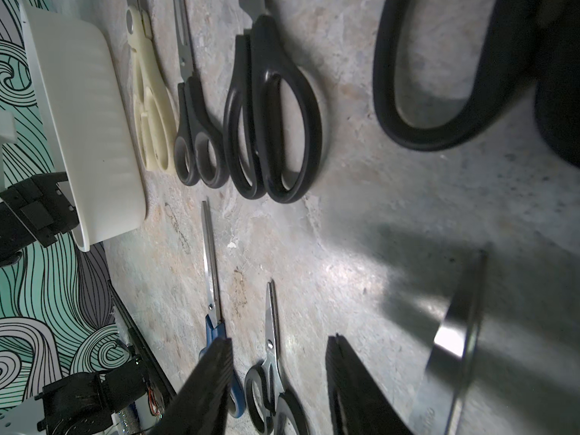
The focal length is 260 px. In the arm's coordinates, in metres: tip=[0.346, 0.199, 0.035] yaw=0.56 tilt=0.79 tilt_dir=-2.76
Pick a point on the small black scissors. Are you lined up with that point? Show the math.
Small black scissors: at (263, 64)
Where the gripper would land if lowered vertically: (330, 301)
Offset right in the picture ≈ -0.035 m
Offset up in the picture ≈ 0.095 m
Picture right, in the arm's axes = (cos(yaw), sin(yaw)) = (cos(0.56), sin(0.56)) = (0.847, 0.531)
Picture up, in the arm's axes = (-sin(yaw), cos(yaw)) = (-0.531, 0.847)
Move = offset right · picture right + offset up · picture up = -0.035 · (0.847, 0.531) + 0.095 · (-0.531, 0.847) = (-0.080, 0.062) m
Goal = tip + move = (0.346, 0.199) + (-0.080, 0.062) = (0.266, 0.261) m
Distance to move = √((-0.080)² + 0.062²) = 0.101 m
Lined up (within 0.02 m)? 0.101 ≥ 0.02, so no
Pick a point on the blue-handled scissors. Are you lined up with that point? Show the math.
Blue-handled scissors: at (215, 324)
Where the gripper would land if lowered vertically: (330, 301)
Offset right in the picture ≈ -0.102 m
Offset up in the picture ≈ -0.078 m
Picture right, in the arm's axes = (cos(yaw), sin(yaw)) = (cos(0.56), sin(0.56)) = (0.847, 0.531)
Picture up, in the arm's axes = (-sin(yaw), cos(yaw)) = (-0.531, 0.847)
Move = offset right · picture right + offset up · picture up = -0.102 · (0.847, 0.531) + (-0.078) · (-0.531, 0.847) = (-0.045, -0.120) m
Goal = tip + move = (0.346, 0.199) + (-0.045, -0.120) = (0.301, 0.079) m
Distance to move = √((-0.045)² + (-0.120)²) = 0.128 m
Lined up (within 0.02 m)? 0.128 ≥ 0.02, so no
